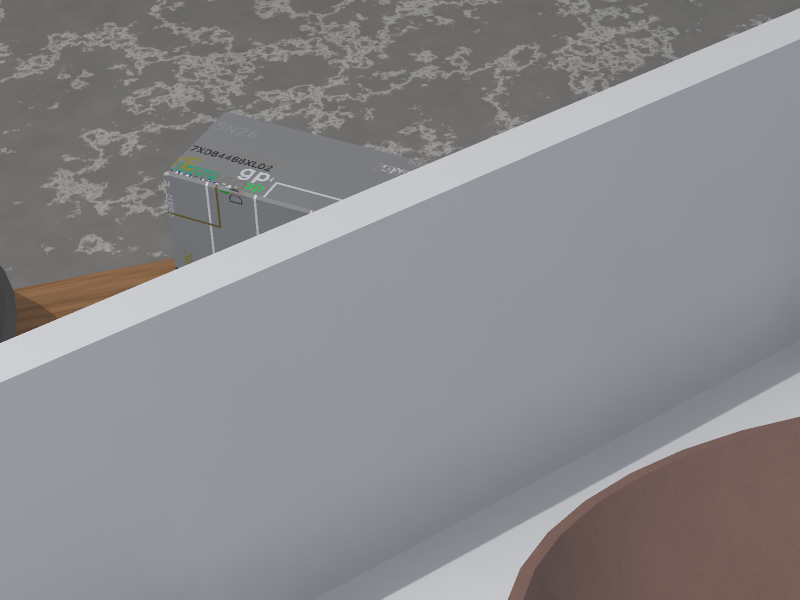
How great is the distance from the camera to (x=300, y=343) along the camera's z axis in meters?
0.41

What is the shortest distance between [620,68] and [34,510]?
69.65 inches

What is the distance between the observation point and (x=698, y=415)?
1.721 ft

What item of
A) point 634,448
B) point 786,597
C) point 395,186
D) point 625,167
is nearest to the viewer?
point 786,597

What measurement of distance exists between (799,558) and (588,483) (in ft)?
0.41

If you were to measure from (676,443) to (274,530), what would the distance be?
135mm

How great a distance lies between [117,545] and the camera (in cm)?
41.5

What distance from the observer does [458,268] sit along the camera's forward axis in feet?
1.43

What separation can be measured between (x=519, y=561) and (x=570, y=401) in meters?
0.05

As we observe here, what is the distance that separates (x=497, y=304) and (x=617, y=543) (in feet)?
0.33

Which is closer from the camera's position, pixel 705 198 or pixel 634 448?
pixel 705 198

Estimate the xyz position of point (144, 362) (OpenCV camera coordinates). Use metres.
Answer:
(-0.057, 0.014, 0.388)

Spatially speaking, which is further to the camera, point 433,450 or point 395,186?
point 433,450

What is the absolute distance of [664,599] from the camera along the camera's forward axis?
369 millimetres

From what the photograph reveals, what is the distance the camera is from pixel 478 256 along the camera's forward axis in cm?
43.7

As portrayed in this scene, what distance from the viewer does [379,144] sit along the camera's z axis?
1981 millimetres

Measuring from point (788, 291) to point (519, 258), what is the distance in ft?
0.40

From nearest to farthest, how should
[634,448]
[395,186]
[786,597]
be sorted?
[786,597] < [395,186] < [634,448]

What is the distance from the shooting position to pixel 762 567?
382mm

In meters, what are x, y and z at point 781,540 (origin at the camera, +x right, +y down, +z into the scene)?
(0.085, 0.053, 0.386)

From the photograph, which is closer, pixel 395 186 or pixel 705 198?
pixel 395 186

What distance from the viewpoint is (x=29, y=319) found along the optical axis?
1.874 feet

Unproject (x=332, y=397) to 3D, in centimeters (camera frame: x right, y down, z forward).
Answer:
(-1.7, 2.4, 43.2)
